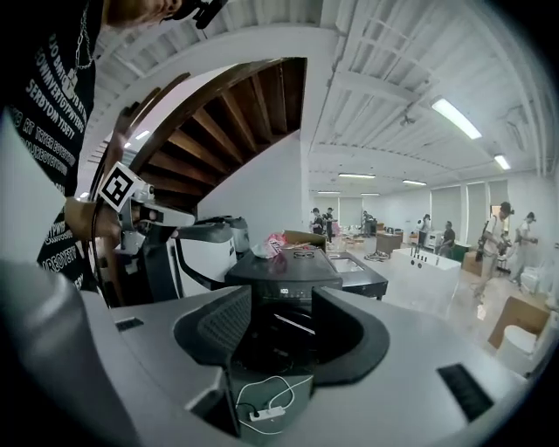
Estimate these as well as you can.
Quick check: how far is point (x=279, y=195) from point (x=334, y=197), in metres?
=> My estimate is 4.413 metres.
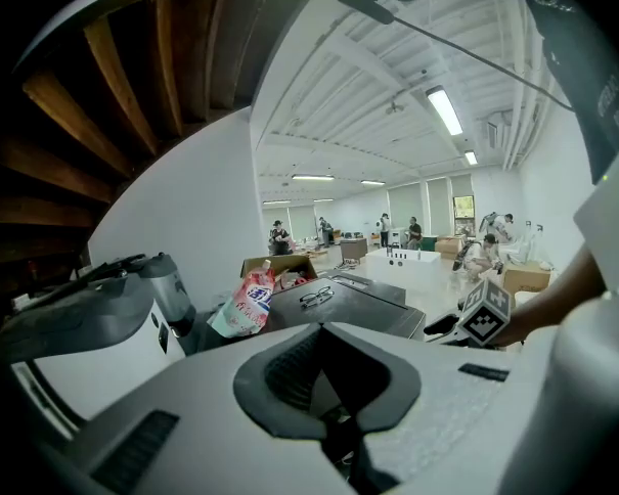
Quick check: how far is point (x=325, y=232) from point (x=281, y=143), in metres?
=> My estimate is 3.615 metres.
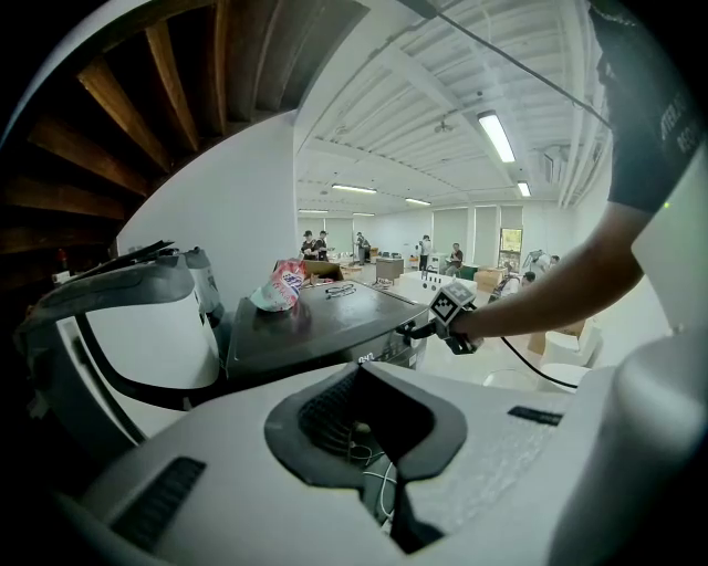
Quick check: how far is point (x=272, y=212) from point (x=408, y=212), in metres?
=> My estimate is 4.632 metres.
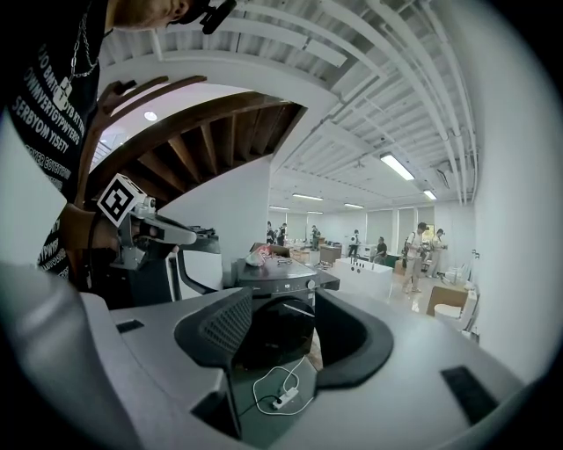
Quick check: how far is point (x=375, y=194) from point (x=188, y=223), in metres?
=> My estimate is 5.542 metres.
